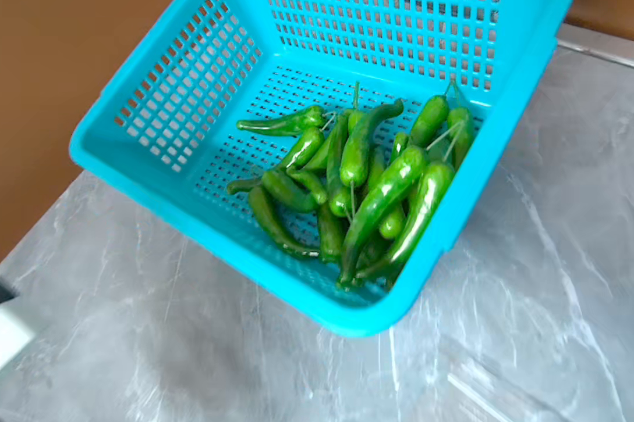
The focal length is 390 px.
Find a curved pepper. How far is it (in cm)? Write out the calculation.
Pixel: (389, 190)
Edge pixels: (341, 263), (418, 148)
Size in the image = sqrt((418 - 341)^2 + (263 - 148)^2) = 138 px
True size ≈ 9.3 cm
Depth = focal length * true size / size in the image = 390 * 9.3 / 138 = 26.3 cm
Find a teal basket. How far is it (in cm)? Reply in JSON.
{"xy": [292, 20], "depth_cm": 42.2}
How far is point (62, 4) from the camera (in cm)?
45.7
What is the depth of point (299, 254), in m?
0.33
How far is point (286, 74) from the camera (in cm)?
45.6
